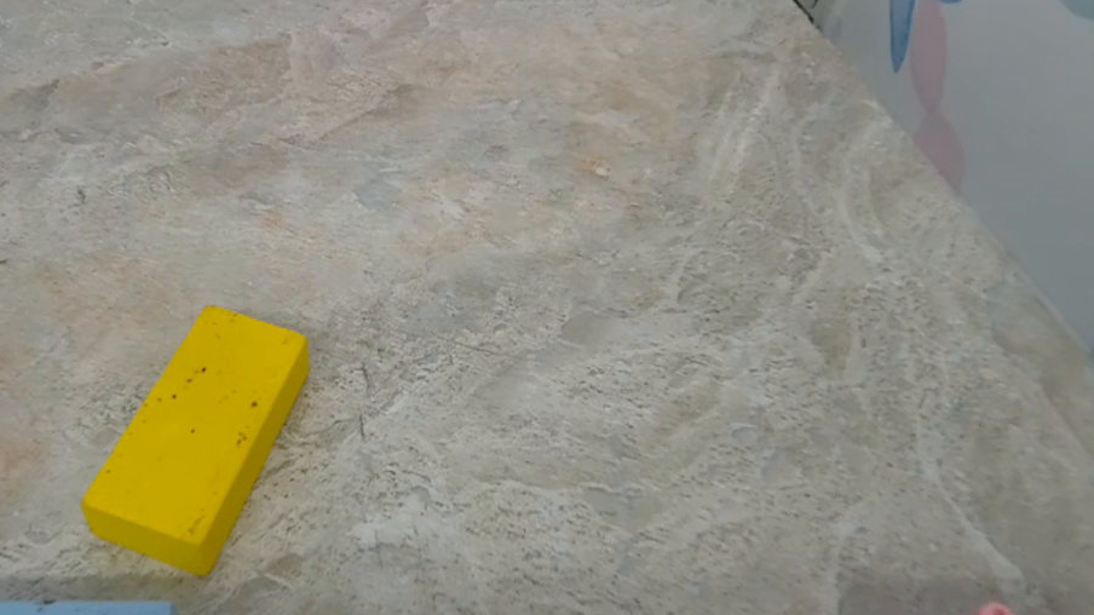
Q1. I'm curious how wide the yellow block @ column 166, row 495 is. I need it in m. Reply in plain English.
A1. The estimated width of the yellow block @ column 166, row 495 is 0.032 meters.

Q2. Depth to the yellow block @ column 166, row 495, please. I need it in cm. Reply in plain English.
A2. The yellow block @ column 166, row 495 appears at a camera distance of 18.3 centimeters.

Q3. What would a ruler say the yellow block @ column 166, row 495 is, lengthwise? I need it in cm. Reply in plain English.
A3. The real-world length of the yellow block @ column 166, row 495 comes to approximately 6.1 centimeters.

